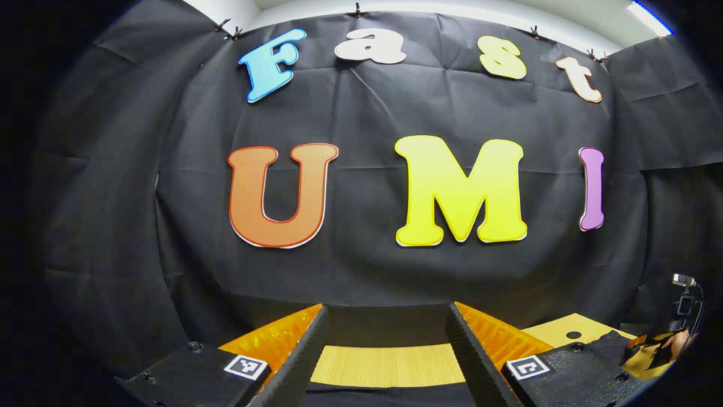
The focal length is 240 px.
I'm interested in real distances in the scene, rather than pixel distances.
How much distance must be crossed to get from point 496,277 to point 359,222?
0.433 metres

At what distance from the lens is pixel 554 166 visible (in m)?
0.552

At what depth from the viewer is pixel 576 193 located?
509 mm

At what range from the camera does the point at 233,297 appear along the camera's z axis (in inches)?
24.02

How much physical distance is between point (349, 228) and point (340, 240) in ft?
0.144

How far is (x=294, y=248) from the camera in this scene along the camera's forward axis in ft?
2.069

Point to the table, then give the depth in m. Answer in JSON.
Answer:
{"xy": [381, 365], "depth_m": 0.517}

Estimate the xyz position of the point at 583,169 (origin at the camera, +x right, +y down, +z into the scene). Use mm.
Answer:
(683, -136, 504)

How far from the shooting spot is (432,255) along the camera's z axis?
613mm

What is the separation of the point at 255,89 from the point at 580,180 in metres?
1.133

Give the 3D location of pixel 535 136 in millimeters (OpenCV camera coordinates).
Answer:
(542, -255, 587)

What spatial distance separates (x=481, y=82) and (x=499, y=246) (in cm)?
62.3

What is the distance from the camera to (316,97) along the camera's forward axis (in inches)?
27.08

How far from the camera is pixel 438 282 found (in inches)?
24.10

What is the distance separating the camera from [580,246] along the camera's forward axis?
0.484 metres
